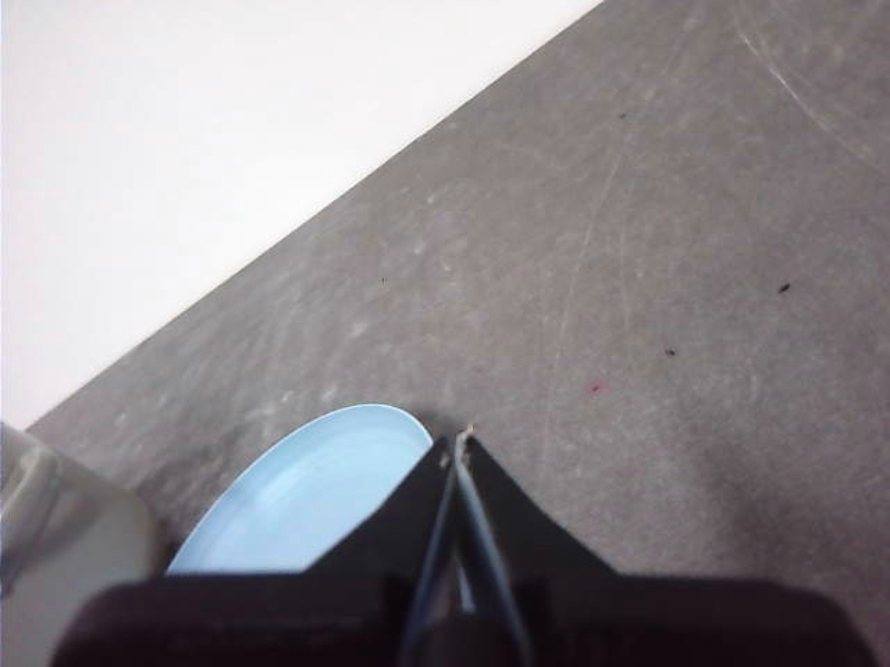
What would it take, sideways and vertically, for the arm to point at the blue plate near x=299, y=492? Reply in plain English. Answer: 91 mm left and 149 mm down, roughly.
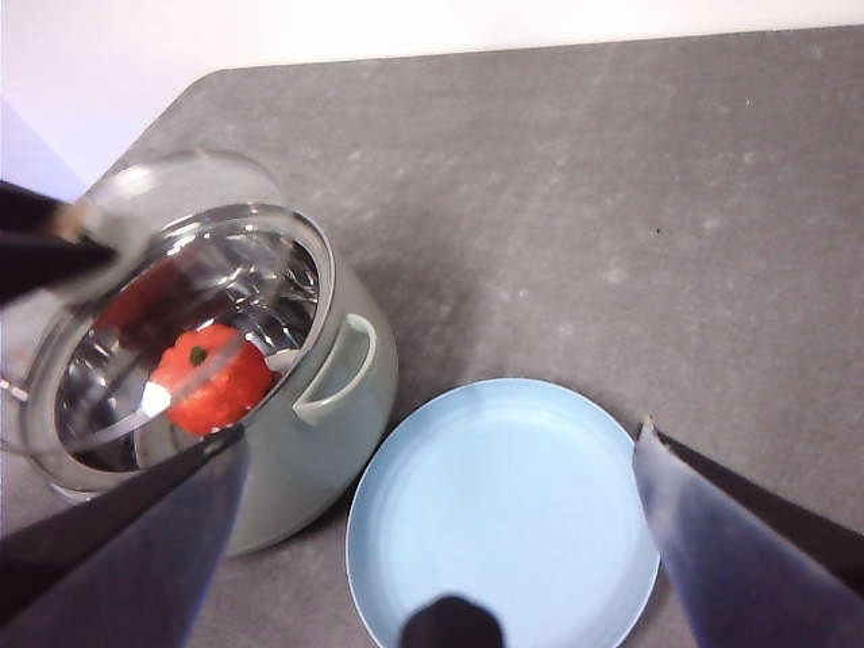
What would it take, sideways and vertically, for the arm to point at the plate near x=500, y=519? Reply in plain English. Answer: 38 mm right and 193 mm down, roughly.
